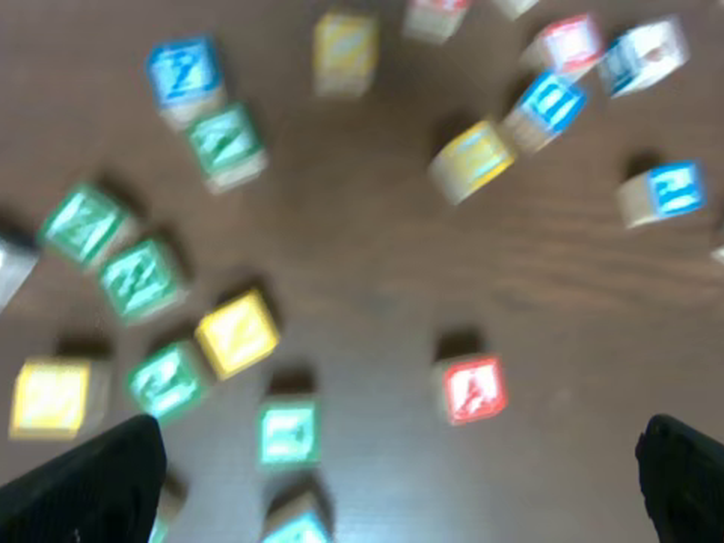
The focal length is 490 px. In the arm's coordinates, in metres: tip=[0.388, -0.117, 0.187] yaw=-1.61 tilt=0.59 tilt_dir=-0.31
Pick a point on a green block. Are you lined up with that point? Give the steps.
Green block: at (83, 225)
Where the gripper would land: (336, 366)
Error right in the image: about -0.128 m
Error up in the image: about 0.070 m
Image right, in the arm's axes = (cos(yaw), sin(yaw)) = (cos(-1.61), sin(-1.61)) = (-0.039, -0.999)
Image up, in the arm's axes = (-sin(yaw), cos(yaw)) = (0.999, -0.039)
Move = error right * image right + error up * image up = -0.128 * (-0.039, -0.999) + 0.070 * (0.999, -0.039) = (0.075, 0.125) m
Goal = tip + move = (0.388, -0.117) + (0.075, 0.125) = (0.463, 0.008) m
Distance to move = sqrt(0.075^2 + 0.125^2) = 0.146 m
Lined up (within 0.02 m)? 0.146 >= 0.02, so no
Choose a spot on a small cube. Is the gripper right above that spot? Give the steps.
Small cube: at (59, 401)
Where the gripper would land: (336, 366)
Error right in the image: about -0.133 m
Error up in the image: about -0.015 m
Image right, in the arm's axes = (cos(yaw), sin(yaw)) = (cos(-1.61), sin(-1.61)) = (-0.039, -0.999)
Image up, in the arm's axes = (-sin(yaw), cos(yaw)) = (0.999, -0.039)
Move = error right * image right + error up * image up = -0.133 * (-0.039, -0.999) + (-0.015) * (0.999, -0.039) = (-0.010, 0.133) m
Goal = tip + move = (0.388, -0.117) + (-0.010, 0.133) = (0.378, 0.016) m
Distance to move = sqrt((-0.010)^2 + 0.133^2) = 0.133 m
Lined up (within 0.02 m)? 0.133 >= 0.02, so no
